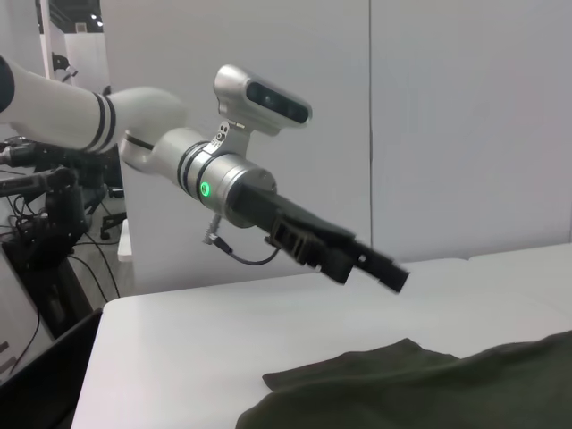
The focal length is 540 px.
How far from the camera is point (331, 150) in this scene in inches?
35.07

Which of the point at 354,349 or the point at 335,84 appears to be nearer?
the point at 354,349

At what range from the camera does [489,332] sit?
65.4 centimetres

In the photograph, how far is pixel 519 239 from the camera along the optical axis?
39.04 inches

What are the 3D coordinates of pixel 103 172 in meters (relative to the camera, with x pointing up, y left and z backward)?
(0.139, 0.591, -1.712)

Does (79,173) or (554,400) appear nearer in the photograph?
(554,400)

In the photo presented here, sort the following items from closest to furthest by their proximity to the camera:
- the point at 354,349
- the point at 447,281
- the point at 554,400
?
the point at 554,400 < the point at 354,349 < the point at 447,281

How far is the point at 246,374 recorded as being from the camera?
593mm

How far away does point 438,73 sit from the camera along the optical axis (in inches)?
35.20

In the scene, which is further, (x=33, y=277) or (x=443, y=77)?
(x=33, y=277)

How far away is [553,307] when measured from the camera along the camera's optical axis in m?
0.715

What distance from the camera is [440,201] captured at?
37.26 inches

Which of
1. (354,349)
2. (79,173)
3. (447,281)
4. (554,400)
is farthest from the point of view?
(79,173)

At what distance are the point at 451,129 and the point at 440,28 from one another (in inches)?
6.45

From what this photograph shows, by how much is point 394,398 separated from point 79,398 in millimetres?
318

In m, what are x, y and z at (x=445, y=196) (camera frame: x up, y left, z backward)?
(0.036, -0.269, -0.945)

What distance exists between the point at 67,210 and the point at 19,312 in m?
0.422

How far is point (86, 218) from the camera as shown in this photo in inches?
60.43

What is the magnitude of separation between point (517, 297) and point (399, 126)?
1.081ft

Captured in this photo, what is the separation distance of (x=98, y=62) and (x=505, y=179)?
516.2 cm

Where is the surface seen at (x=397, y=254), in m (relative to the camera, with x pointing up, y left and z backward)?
(-0.066, -0.187, -0.953)

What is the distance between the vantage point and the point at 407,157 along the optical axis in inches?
36.12

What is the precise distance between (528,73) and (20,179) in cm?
123.8
